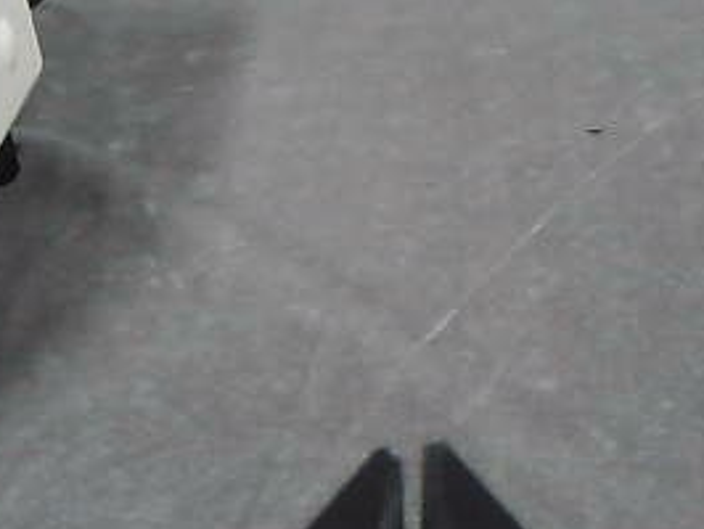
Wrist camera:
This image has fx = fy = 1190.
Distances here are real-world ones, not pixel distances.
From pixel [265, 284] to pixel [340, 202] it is 5 centimeters.
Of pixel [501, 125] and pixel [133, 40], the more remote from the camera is pixel [133, 40].
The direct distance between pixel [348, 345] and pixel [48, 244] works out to 12 centimeters.
